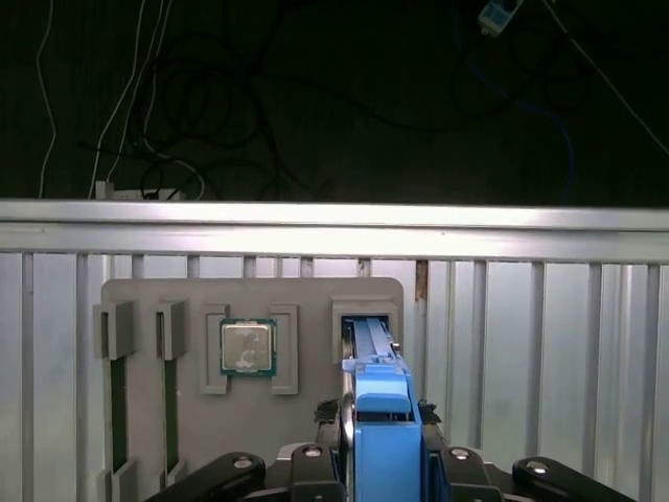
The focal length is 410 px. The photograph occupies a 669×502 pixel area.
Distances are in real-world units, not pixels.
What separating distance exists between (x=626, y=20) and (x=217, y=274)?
1315mm

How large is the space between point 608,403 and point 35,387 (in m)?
0.404

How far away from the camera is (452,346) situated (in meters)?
0.286

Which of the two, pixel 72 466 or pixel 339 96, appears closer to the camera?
pixel 72 466

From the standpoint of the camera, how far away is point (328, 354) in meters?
0.278

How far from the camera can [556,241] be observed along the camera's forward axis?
0.282 meters

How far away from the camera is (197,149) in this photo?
1122 millimetres

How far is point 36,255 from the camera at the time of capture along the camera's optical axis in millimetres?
289

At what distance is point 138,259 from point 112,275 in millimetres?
21

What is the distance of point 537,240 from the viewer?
0.282 metres

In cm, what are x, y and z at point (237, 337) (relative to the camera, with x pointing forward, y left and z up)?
(26.7, 6.2, -5.2)

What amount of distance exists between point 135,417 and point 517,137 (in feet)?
3.633

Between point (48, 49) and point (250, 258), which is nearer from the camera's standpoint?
point (250, 258)

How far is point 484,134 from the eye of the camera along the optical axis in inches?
43.00

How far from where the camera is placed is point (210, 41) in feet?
3.638

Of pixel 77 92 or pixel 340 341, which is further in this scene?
pixel 77 92

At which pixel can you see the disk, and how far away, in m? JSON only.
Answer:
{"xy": [378, 402], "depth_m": 0.133}

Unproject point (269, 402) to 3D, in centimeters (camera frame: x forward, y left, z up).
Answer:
(28.0, 4.4, -9.9)
